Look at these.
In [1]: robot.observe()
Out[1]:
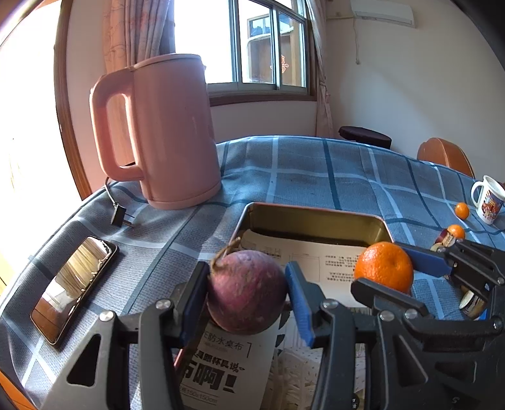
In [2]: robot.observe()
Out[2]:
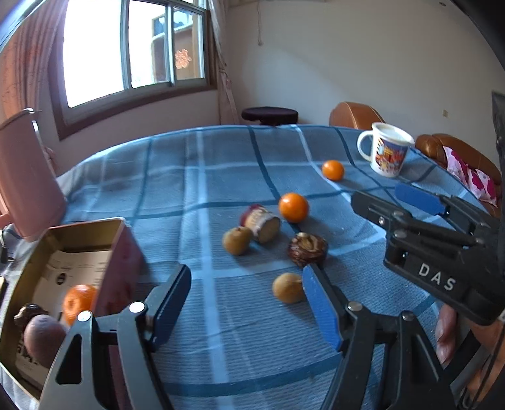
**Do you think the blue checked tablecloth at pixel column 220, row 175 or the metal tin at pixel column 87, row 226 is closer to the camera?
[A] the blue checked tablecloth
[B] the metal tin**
[B] the metal tin

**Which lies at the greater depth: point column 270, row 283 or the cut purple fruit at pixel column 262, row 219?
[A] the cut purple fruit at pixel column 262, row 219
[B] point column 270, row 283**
[A] the cut purple fruit at pixel column 262, row 219

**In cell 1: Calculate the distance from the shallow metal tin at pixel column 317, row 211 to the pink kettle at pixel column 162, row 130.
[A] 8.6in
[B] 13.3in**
[A] 8.6in

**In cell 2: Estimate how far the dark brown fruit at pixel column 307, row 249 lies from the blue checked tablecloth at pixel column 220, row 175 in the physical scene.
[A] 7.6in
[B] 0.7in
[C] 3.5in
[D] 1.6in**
[A] 7.6in

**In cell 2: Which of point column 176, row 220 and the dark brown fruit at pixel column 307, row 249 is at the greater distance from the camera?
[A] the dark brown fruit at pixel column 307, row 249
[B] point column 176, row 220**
[B] point column 176, row 220

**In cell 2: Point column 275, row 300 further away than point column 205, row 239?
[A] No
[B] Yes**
[A] No

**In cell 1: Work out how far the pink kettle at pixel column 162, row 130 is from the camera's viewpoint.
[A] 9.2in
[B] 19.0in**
[A] 9.2in

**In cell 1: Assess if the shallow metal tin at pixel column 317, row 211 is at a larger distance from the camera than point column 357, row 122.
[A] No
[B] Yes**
[A] No

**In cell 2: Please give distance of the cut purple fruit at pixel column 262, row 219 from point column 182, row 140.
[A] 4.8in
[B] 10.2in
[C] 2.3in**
[B] 10.2in

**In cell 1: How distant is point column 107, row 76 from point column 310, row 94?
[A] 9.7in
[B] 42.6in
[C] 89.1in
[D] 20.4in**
[C] 89.1in

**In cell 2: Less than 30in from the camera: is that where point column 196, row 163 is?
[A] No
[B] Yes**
[B] Yes

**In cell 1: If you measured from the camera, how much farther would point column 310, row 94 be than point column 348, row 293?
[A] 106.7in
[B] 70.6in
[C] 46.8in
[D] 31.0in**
[B] 70.6in

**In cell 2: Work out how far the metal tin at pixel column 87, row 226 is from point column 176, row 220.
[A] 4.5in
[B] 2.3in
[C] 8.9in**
[A] 4.5in

